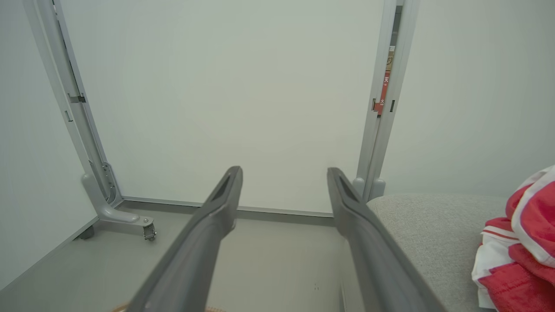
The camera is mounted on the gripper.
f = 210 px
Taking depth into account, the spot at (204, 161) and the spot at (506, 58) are 95.1cm apart.
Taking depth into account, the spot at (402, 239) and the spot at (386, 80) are 45.7cm apart.
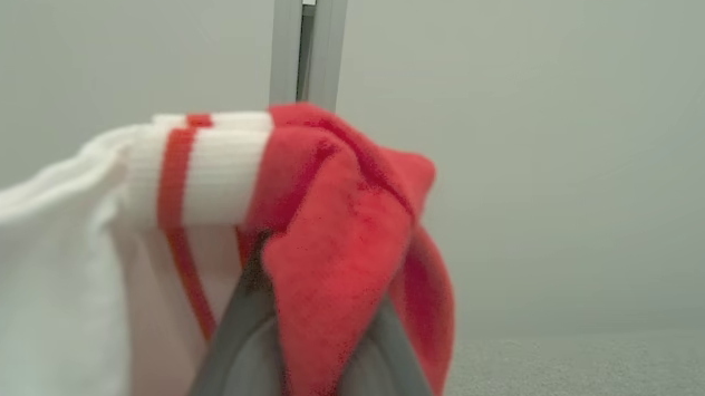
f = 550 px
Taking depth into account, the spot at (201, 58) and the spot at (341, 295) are 59.7cm apart.
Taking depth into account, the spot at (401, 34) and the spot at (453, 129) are 14.8cm apart.
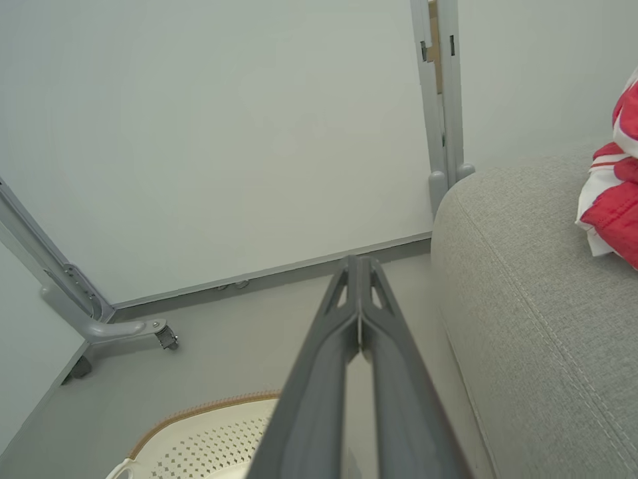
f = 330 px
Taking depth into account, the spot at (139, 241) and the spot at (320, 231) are 45.8cm apart.
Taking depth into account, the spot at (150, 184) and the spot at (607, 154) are 82.3cm apart.
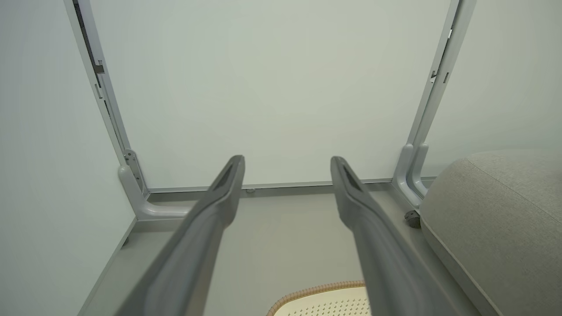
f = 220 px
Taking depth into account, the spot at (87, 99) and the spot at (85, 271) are 37.0cm apart.
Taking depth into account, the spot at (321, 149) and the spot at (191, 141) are 43.7cm apart.
